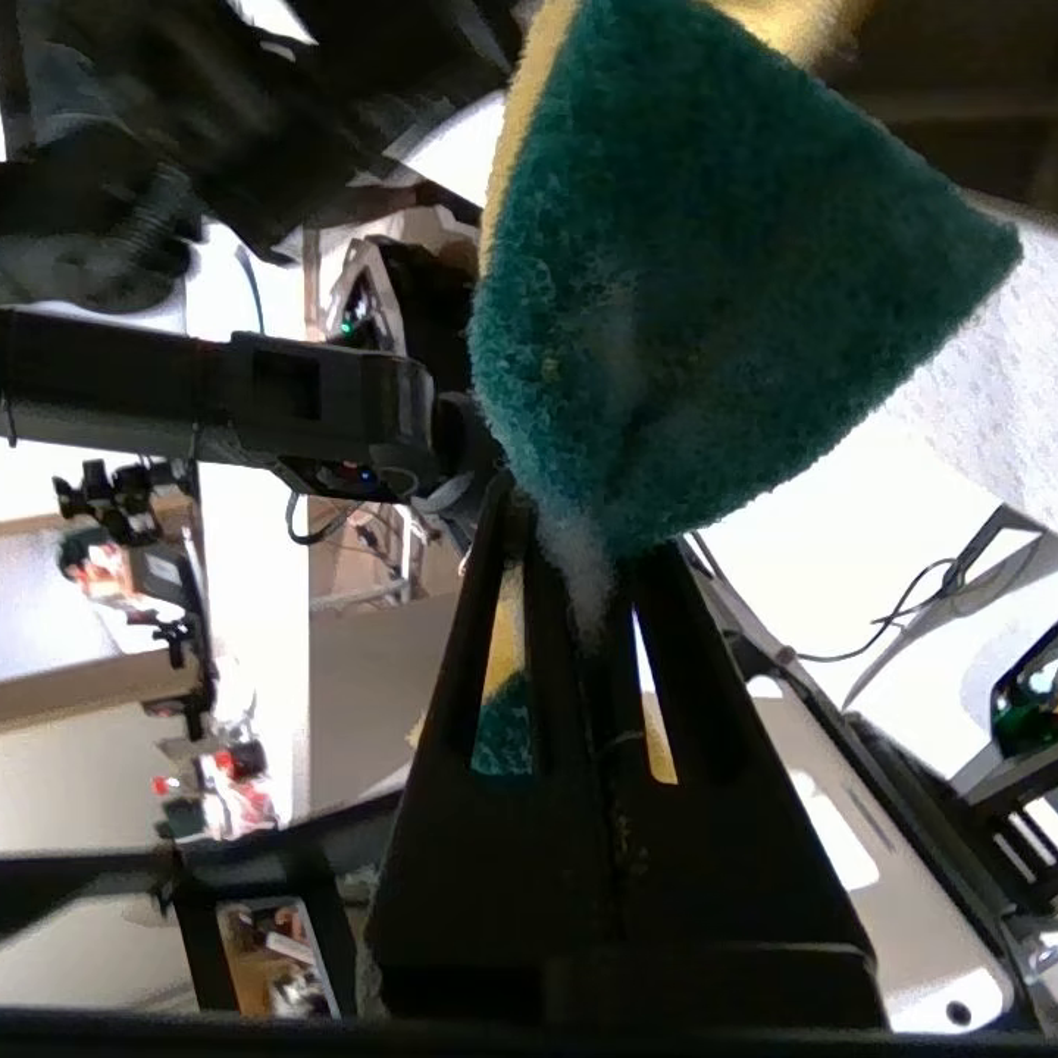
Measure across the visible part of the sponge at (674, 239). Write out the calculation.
Physical size ≈ 4.4 cm
Endpoints: (488, 418), (829, 92)
Size in pixels = √((829 - 488)² + (418 - 92)²) = 472 px
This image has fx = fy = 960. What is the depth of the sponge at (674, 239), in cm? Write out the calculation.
Distance = focal length · physical size / size in pixels = 960 · 4.4 / 472 = 8.9 cm
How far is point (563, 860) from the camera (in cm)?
7.5
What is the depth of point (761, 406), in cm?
9.5
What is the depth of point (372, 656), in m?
1.70
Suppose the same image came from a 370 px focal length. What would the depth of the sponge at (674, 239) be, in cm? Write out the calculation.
Distance = focal length · physical size / size in pixels = 370 · 4.4 / 472 = 3.4 cm
